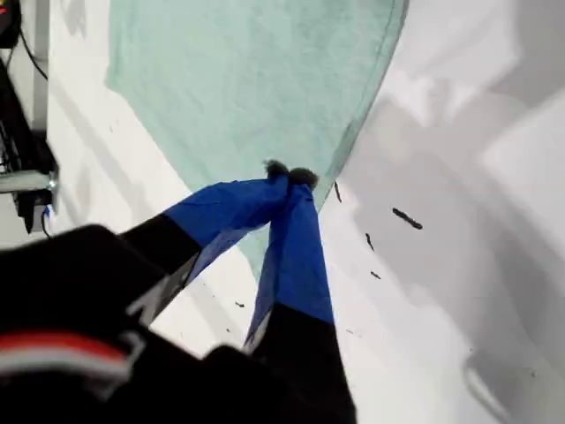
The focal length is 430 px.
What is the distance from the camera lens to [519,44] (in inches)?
5.83

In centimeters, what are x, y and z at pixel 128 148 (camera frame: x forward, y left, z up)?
(35.9, 12.5, 5.3)

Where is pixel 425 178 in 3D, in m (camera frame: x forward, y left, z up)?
(0.181, -0.061, 0.014)

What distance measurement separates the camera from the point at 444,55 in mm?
166

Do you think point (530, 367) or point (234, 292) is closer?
point (530, 367)

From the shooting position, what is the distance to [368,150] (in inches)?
7.77

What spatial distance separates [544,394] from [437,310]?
48mm

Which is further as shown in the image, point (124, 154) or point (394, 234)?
point (124, 154)

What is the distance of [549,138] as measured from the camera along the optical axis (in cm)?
14.8

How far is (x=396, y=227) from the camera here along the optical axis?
0.642 feet

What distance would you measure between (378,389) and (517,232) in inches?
4.28

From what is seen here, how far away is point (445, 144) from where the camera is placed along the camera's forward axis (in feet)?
0.566

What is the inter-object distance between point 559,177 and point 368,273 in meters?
0.091

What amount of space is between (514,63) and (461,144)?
0.033 meters

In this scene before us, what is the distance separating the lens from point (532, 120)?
150 mm

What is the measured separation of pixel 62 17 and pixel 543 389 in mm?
465

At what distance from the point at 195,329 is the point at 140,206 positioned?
112mm

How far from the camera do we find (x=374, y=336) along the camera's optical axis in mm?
217

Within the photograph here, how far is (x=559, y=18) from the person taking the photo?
0.455 feet

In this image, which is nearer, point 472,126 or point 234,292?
point 472,126

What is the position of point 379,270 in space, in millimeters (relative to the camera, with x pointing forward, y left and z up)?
(207, -47, -28)
